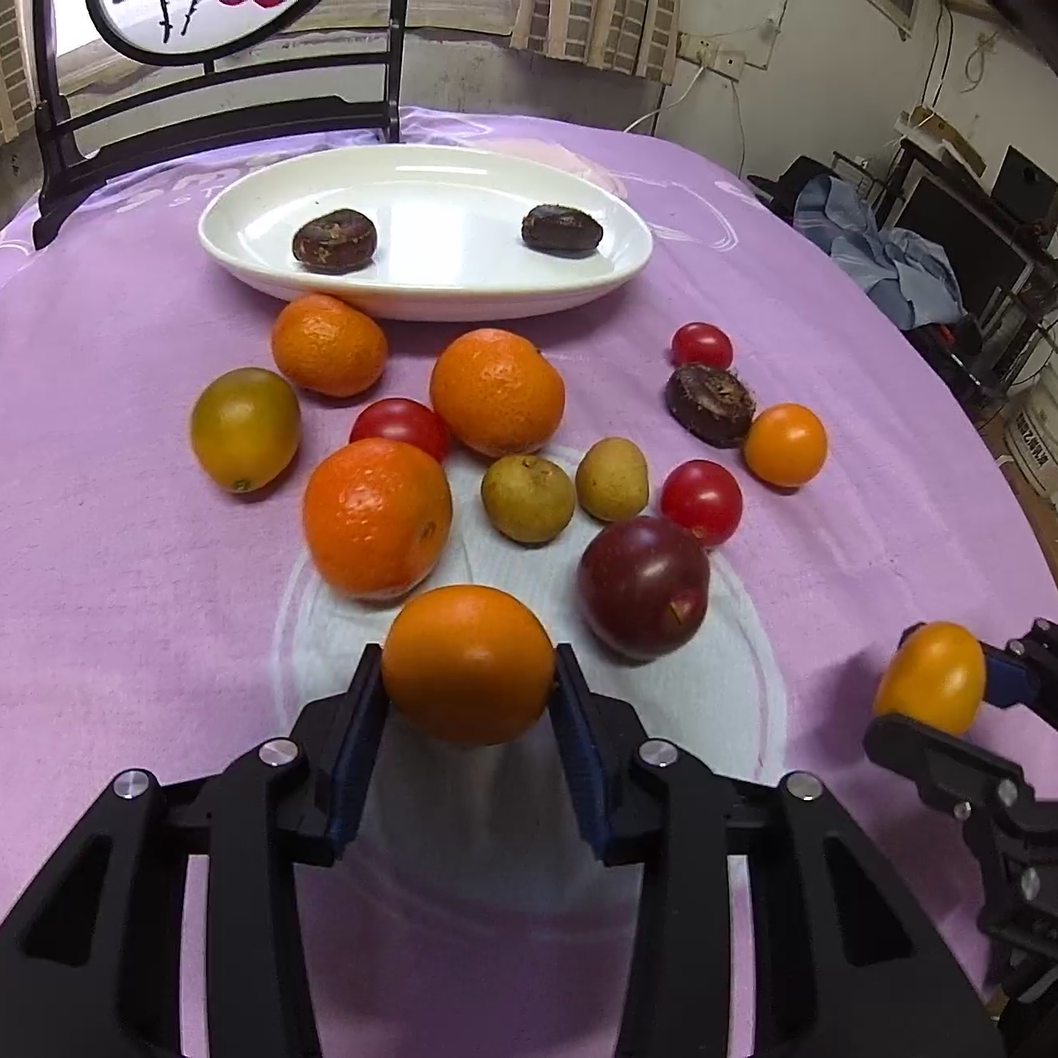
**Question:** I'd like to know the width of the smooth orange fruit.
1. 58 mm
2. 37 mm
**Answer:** 2. 37 mm

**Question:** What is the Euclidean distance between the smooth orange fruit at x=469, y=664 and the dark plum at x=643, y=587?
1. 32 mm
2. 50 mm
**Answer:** 2. 50 mm

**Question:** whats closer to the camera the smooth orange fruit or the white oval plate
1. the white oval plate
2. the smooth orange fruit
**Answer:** 2. the smooth orange fruit

